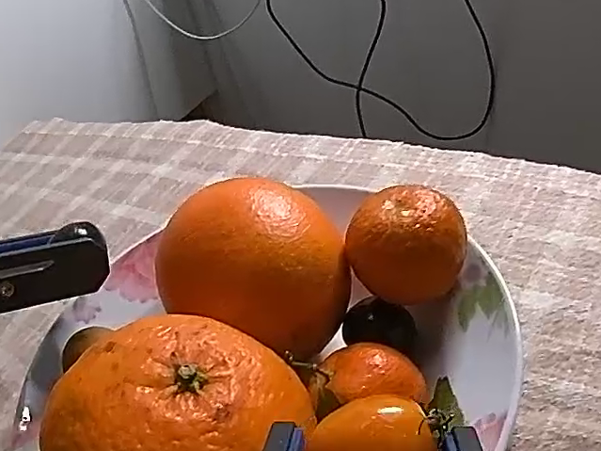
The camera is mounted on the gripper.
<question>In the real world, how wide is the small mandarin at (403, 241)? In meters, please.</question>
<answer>0.04 meters.</answer>
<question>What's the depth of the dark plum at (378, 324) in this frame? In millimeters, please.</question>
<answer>190 millimeters.</answer>
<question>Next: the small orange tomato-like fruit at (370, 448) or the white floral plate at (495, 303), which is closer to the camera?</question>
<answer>The small orange tomato-like fruit.</answer>
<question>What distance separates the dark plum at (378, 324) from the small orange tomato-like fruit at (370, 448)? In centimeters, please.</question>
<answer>8 centimeters.</answer>
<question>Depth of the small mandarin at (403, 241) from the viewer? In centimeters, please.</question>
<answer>18 centimeters.</answer>
